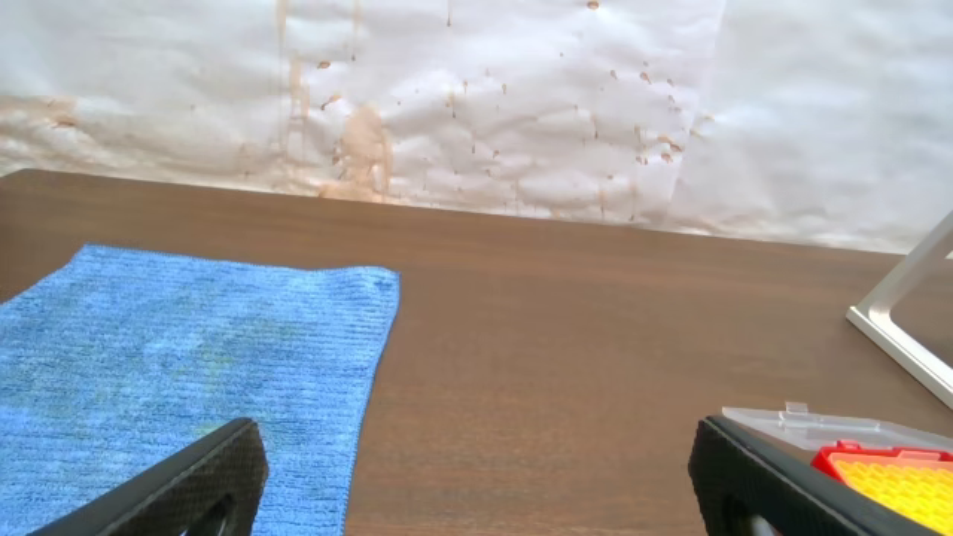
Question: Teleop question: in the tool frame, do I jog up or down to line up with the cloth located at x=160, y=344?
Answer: Down

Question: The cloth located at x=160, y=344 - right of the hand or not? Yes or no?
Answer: No

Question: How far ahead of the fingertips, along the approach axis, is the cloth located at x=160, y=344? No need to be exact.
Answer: Around 20cm

